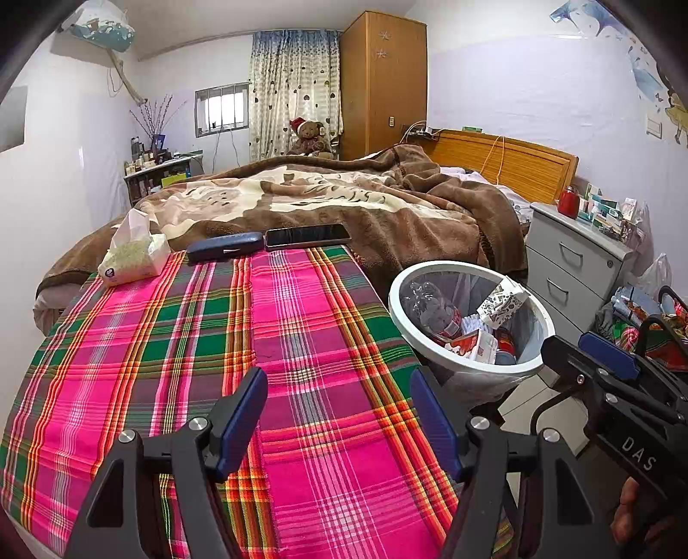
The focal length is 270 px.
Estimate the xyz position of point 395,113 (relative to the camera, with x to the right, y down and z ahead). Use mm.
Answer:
(442, -1531, 1722)

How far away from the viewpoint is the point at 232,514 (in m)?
0.128

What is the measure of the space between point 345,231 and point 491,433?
18.72 inches

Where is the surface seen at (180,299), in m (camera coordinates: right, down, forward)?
(-0.237, -0.004, 0.338)

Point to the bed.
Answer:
(301, 202)

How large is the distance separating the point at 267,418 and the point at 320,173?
4.981ft

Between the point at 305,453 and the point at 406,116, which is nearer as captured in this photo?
the point at 305,453

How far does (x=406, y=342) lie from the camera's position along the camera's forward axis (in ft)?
0.913

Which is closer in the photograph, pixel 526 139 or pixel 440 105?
pixel 526 139

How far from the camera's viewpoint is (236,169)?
1.429m

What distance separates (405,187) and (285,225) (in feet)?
2.355

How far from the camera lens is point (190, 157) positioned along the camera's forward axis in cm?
182.4

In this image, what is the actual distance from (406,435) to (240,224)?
2.047ft

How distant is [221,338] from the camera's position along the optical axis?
10.89 inches

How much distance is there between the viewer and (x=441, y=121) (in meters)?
1.607

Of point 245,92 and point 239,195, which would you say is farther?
point 245,92

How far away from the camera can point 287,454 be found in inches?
6.84

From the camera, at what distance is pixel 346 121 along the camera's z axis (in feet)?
6.942
